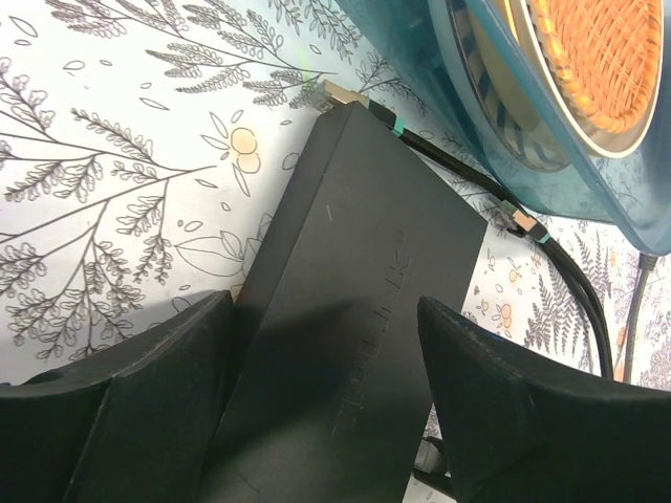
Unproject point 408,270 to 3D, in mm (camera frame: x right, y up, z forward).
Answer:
(34, -7, 172)

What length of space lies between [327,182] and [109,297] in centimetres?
8.2

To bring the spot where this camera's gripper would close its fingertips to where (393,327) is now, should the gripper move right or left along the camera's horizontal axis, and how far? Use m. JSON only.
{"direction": "right", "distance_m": 0.028}

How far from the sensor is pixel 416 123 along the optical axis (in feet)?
0.694

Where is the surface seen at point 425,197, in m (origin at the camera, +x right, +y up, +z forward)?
(0.042, 0.025, 0.176)

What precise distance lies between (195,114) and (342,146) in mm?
53

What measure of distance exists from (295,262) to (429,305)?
0.047 meters

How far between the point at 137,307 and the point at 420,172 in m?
0.121

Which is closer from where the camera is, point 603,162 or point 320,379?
point 320,379

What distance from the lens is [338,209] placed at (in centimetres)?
15.0

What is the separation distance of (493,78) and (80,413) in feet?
0.614

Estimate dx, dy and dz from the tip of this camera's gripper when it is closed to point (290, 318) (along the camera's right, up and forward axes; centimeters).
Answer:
(-1.1, -0.3, -0.9)

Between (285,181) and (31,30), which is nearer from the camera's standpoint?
(31,30)

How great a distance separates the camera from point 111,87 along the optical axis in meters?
0.128

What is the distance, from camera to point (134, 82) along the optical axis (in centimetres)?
13.2

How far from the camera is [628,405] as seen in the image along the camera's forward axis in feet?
0.155

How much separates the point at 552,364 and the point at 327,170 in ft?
0.308

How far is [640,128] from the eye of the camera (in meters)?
0.242

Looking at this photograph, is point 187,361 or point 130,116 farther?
point 130,116

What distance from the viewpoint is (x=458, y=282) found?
192 millimetres

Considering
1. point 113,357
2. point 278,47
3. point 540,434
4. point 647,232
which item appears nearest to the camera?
point 540,434

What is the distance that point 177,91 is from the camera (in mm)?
140

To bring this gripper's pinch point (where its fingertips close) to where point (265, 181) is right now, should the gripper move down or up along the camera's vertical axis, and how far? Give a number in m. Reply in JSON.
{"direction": "up", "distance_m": 0.047}

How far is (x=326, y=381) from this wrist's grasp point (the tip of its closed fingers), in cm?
2.8

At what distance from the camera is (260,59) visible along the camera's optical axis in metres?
0.158

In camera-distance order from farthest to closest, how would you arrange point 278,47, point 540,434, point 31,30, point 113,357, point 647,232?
1. point 647,232
2. point 278,47
3. point 31,30
4. point 113,357
5. point 540,434

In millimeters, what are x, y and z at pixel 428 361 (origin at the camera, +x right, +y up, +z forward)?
(33, -35, 136)
